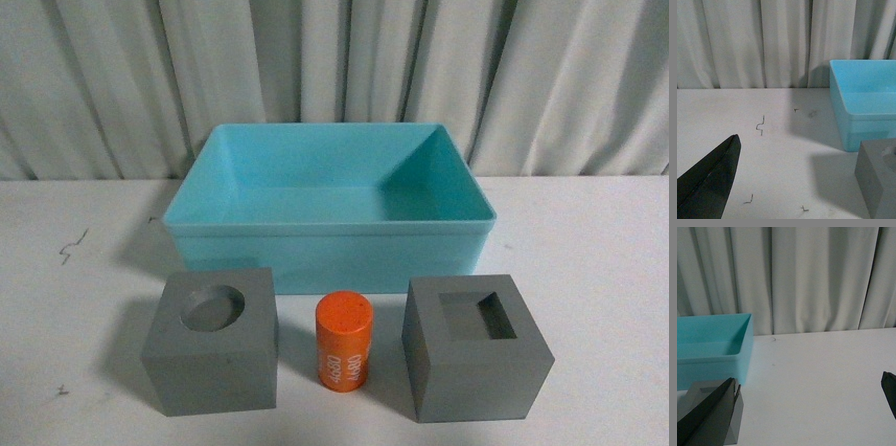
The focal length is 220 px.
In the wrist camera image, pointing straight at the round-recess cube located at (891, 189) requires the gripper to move down.
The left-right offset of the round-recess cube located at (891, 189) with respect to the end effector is 0.10m to the right.
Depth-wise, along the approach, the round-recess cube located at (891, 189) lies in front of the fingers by 0.10m.
